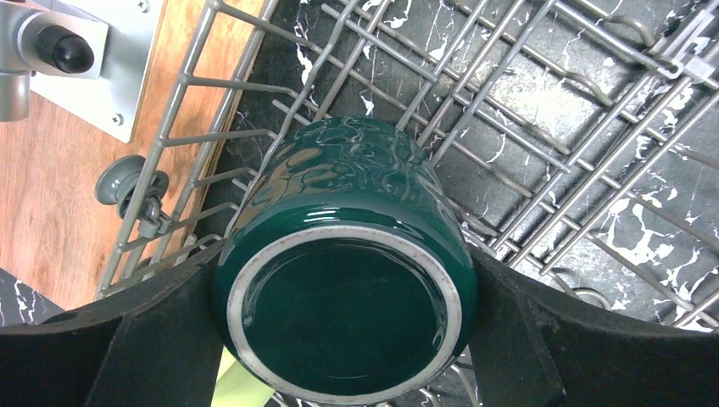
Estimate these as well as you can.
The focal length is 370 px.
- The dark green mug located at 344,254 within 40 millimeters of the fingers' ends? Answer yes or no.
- no
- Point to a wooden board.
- 51,186
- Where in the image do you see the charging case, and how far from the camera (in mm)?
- not in view
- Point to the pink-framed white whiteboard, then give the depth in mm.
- no pink-framed white whiteboard in this image
